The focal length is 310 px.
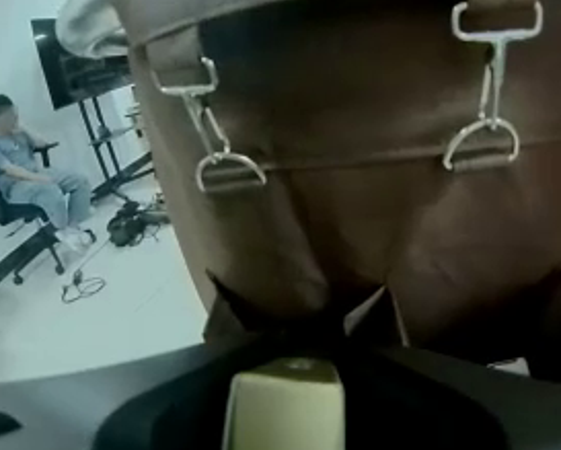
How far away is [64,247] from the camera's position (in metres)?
2.29

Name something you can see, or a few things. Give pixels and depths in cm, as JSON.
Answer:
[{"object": "bag", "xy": [409, 153], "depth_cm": 12.2}]

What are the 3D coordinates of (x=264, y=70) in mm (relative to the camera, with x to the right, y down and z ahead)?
(-7, -59, 110)

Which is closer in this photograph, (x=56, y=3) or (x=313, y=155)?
(x=313, y=155)

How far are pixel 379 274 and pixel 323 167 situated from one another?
0.07 meters

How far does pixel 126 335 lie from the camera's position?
58.40 inches

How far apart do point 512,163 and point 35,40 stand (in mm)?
3480

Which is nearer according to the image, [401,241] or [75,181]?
[401,241]

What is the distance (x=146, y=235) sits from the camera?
7.535 ft

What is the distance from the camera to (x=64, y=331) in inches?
61.43

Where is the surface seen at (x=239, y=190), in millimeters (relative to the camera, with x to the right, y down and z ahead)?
(-19, -16, 140)

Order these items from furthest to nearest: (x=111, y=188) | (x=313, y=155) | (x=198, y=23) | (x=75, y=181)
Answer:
(x=111, y=188) > (x=75, y=181) > (x=313, y=155) > (x=198, y=23)

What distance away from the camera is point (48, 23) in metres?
2.17

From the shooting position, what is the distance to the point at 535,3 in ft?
0.19

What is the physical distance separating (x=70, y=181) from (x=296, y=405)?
2.60 meters

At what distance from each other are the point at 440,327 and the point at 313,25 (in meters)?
0.20

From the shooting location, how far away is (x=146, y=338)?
57.27 inches

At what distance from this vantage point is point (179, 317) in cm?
154.1
